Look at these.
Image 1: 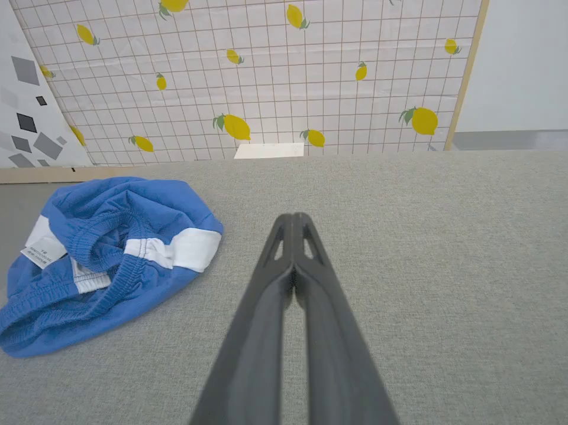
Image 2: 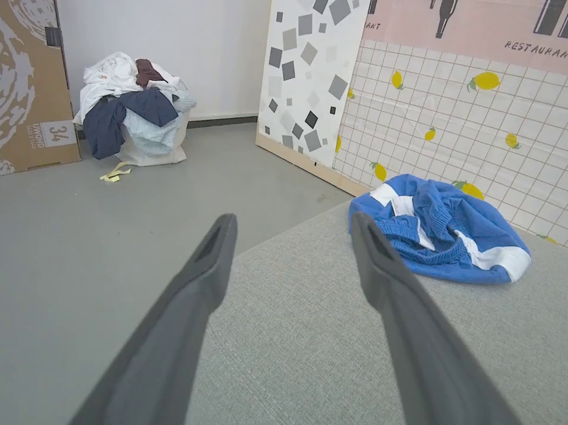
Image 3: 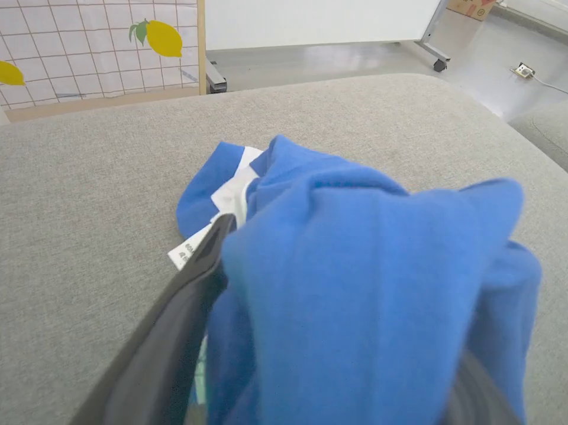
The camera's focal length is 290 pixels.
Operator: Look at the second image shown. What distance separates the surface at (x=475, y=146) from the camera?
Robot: ~35.6 in
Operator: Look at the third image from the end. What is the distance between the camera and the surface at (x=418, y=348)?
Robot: ~8.0 in
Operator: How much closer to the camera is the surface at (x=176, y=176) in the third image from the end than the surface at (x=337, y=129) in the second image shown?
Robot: 32.2 in
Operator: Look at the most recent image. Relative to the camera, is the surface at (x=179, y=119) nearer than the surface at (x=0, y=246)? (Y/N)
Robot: N
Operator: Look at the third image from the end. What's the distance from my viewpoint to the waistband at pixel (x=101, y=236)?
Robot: ~9.8 in
